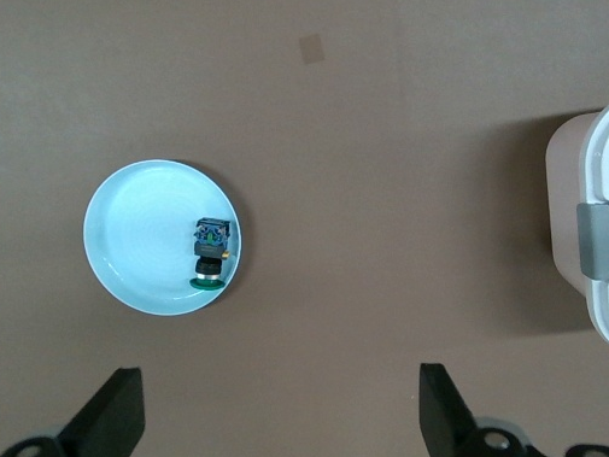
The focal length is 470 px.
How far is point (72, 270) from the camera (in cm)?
56.7
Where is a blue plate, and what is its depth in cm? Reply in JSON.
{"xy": [136, 234], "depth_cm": 55.3}
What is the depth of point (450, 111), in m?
0.517
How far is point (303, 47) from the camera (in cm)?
51.4
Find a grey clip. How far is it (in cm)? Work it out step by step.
Pixel: (603, 241)
Edge pixels: (601, 200), (607, 281)
Apparent span = √((607 - 601)² + (281 - 200)²) = 81 px
True span ≈ 6.7 cm
Distance from the camera = focal length · true span / apparent span = 470 · 6.7 / 81 = 38.9 cm
